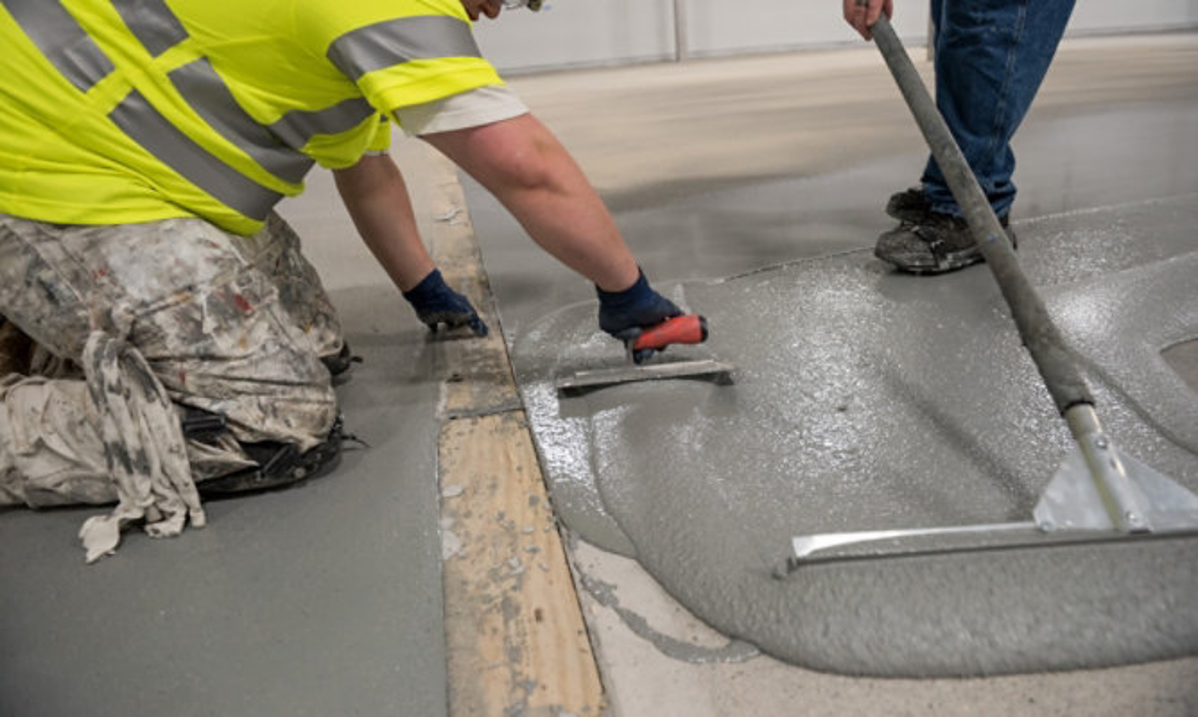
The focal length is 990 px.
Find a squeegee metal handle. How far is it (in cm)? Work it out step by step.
Position in the image: (987, 230)
Endpoints: (879, 18), (1076, 402)
Span in the image = sqrt((1076 - 879)^2 + (402 - 18)^2) = 432 px
True span: about 77.0 cm
Depth = focal length * true span / span in the image = 990 * 77.0 / 432 = 176.5 cm
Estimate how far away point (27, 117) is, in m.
1.668
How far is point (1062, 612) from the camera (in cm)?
132.5
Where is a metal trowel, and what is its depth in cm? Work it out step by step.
Position in the image: (653, 370)
Endpoints: (555, 384), (734, 366)
Span in the image = sqrt((734 - 555)^2 + (384 - 366)^2) = 180 px
True span: about 35.9 cm
Depth = focal length * true span / span in the image = 990 * 35.9 / 180 = 197.4 cm
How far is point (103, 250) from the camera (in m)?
1.716
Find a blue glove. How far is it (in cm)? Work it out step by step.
Position in the image: (633, 312)
Endpoints: (599, 321), (673, 303)
Span in the image = sqrt((673 - 599)^2 + (321 - 303)^2) = 76 px
True span: about 14.8 cm
Depth = focal length * true span / span in the image = 990 * 14.8 / 76 = 192.8 cm
